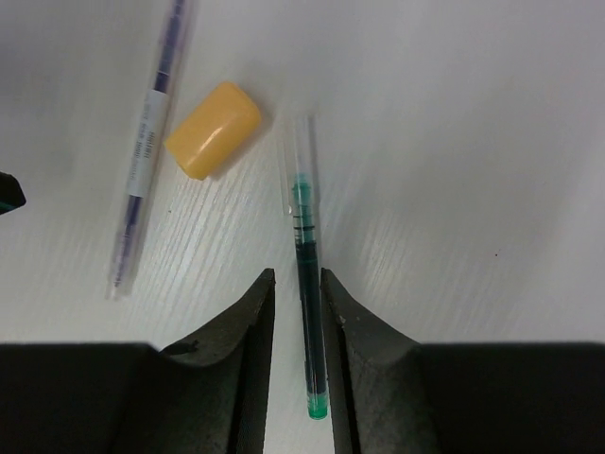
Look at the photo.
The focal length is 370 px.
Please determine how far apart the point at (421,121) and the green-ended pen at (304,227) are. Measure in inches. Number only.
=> 2.8
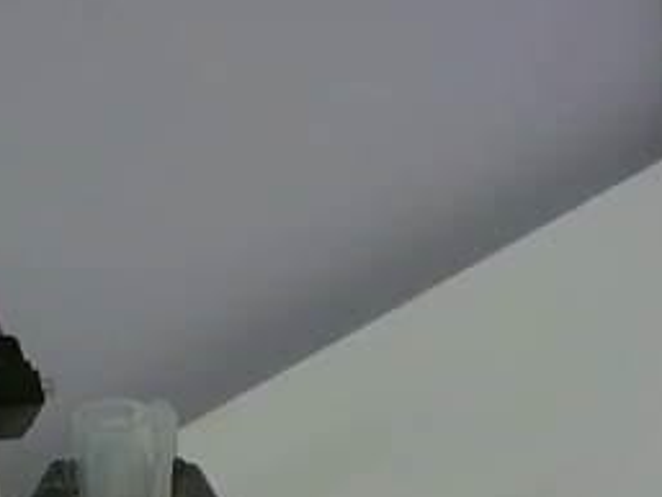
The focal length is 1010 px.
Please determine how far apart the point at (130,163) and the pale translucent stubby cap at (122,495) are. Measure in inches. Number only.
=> 24.3
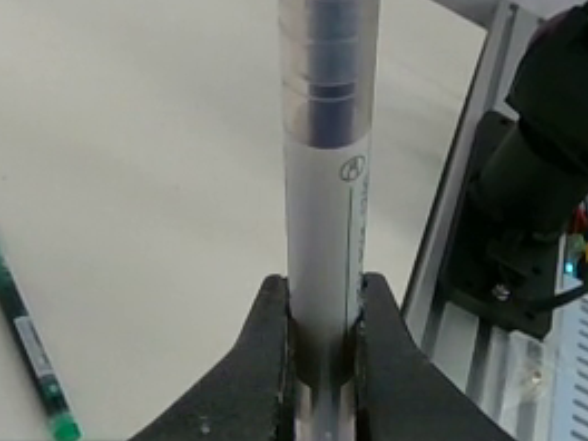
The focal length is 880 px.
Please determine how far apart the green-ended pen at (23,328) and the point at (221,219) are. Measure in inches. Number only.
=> 5.1
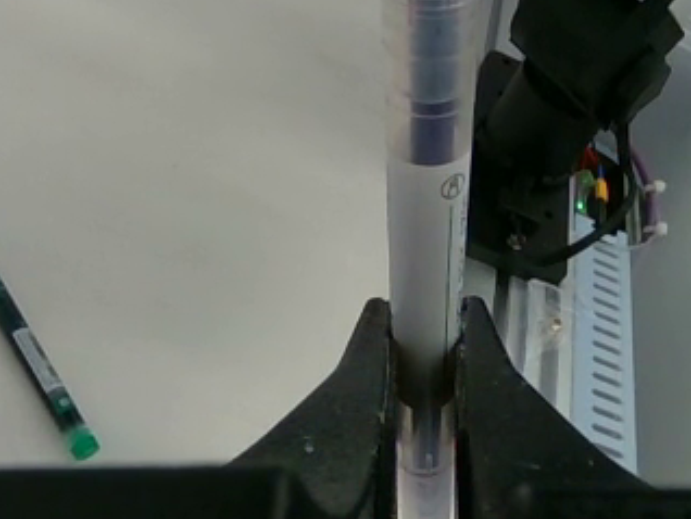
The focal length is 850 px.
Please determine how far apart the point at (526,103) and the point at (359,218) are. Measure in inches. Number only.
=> 4.7
